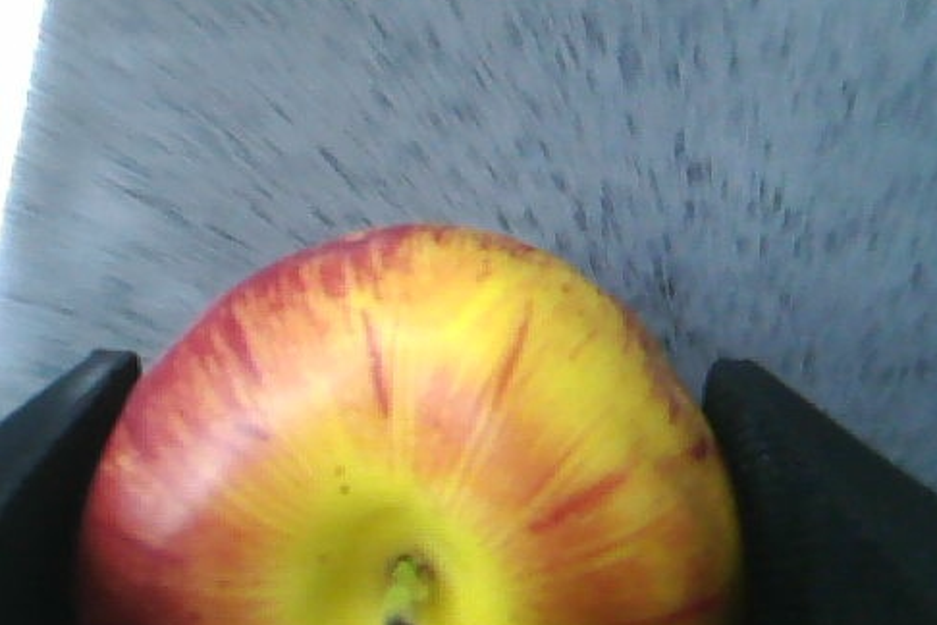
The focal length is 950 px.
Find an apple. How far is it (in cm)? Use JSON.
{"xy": [419, 460], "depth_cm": 8.6}
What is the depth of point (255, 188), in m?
0.186
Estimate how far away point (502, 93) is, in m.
0.187
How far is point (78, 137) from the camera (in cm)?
18.8
